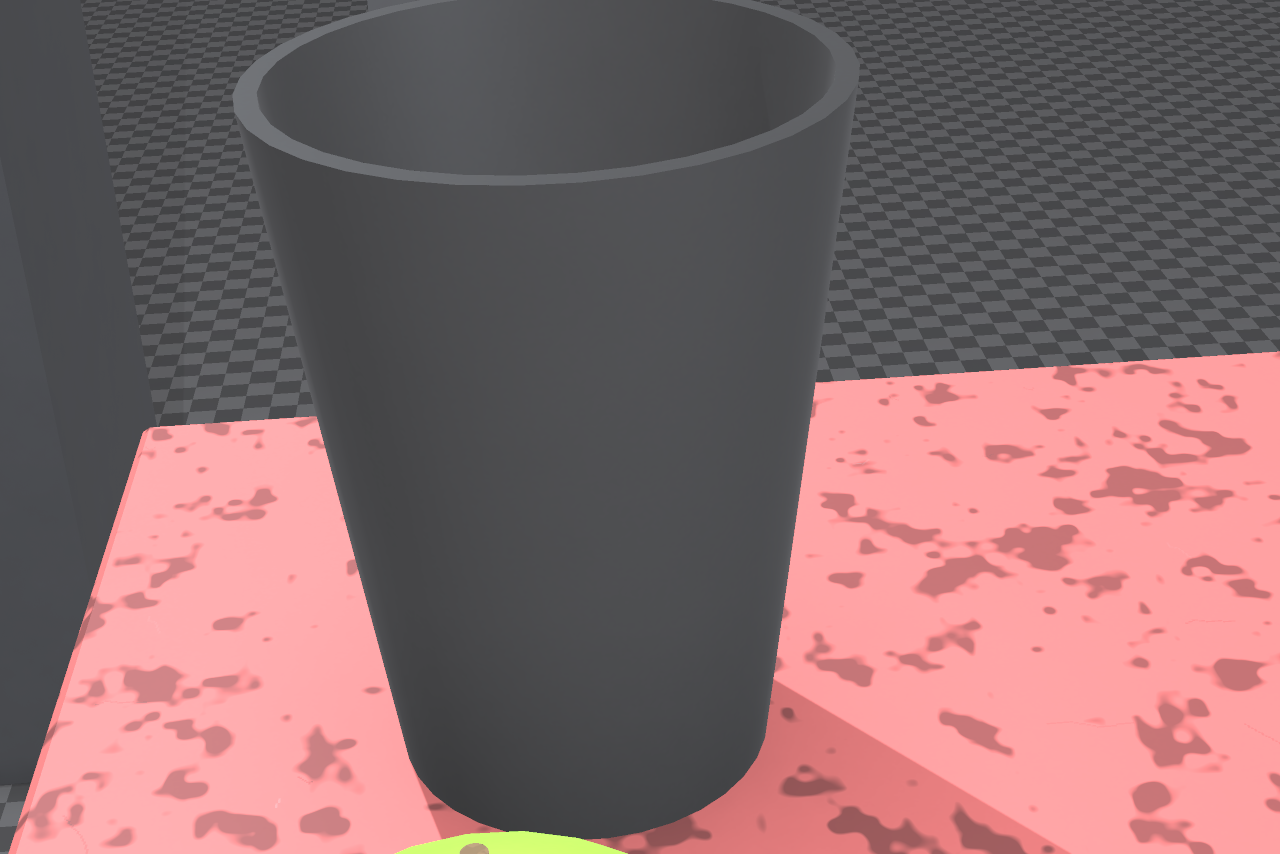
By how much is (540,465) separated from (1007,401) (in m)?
0.170

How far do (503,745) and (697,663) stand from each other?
0.095 ft

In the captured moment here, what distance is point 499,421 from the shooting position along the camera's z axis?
22.3 centimetres

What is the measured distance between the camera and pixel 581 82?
276 mm

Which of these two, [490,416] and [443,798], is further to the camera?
[443,798]

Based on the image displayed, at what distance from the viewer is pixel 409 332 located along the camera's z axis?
0.720ft

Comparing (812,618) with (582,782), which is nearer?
(582,782)

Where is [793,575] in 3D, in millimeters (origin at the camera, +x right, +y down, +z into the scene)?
(26, 25, 321)

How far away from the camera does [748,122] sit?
26.5 centimetres

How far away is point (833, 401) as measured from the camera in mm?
376

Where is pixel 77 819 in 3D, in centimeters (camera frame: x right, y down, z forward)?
(-8.1, 5.7, 27.2)

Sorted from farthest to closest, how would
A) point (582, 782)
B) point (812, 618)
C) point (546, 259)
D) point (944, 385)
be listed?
1. point (944, 385)
2. point (812, 618)
3. point (582, 782)
4. point (546, 259)

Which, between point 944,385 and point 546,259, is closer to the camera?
point 546,259

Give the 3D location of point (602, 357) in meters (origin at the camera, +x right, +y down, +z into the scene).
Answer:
(-0.004, -0.008, 0.218)

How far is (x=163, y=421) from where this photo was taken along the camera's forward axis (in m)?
2.315

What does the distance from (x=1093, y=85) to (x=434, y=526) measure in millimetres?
3222

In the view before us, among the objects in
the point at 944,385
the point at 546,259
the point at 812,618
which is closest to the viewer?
the point at 546,259

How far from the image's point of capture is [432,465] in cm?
23.0

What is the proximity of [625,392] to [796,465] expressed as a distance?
0.039 m

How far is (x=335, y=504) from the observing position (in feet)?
1.139

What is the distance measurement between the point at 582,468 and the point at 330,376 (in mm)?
35

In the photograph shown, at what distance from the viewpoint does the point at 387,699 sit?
0.966 feet

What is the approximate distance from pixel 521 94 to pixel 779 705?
101 millimetres
